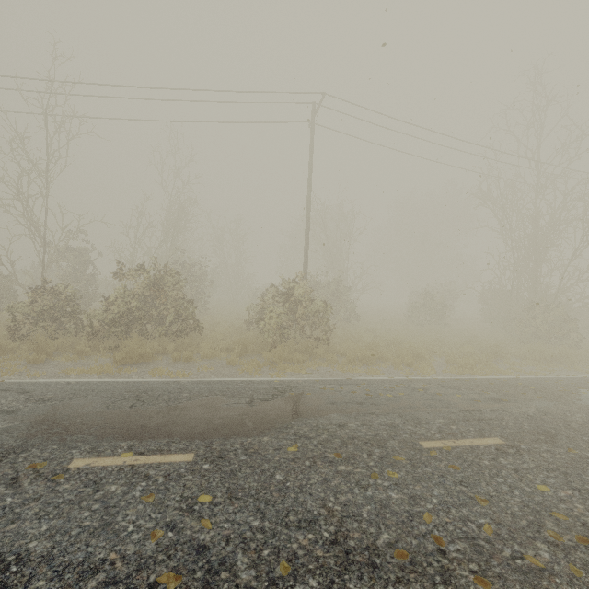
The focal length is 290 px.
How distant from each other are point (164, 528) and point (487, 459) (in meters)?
4.42

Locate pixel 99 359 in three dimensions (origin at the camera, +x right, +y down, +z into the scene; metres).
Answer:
(-6.20, 2.07, 9.38)

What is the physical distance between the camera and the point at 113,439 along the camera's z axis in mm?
4387

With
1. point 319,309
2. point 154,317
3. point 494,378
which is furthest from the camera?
point 154,317

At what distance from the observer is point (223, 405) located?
584cm

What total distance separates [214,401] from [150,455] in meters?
2.01

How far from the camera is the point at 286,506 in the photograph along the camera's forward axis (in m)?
3.27

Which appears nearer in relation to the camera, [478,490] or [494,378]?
[478,490]

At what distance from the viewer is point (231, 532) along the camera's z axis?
2898 millimetres

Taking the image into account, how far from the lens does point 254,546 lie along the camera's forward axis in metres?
2.77

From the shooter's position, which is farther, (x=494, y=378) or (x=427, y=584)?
(x=494, y=378)

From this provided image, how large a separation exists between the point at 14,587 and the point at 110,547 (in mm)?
642

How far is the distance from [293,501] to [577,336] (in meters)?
17.6

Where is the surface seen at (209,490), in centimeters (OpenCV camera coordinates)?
(-100, 229, 345)

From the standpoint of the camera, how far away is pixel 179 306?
1191cm

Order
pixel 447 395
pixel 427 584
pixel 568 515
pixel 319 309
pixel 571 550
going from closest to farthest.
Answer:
pixel 427 584 → pixel 571 550 → pixel 568 515 → pixel 447 395 → pixel 319 309

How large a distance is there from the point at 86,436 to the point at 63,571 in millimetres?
2333

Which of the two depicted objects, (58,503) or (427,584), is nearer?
(427,584)

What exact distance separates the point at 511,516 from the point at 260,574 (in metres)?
2.84

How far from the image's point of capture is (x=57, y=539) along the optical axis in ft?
8.91

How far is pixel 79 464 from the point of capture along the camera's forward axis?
377 cm

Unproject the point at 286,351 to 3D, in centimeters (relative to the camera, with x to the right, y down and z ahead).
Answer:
(-29, 207, 1078)

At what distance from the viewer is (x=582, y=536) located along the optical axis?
3088 mm
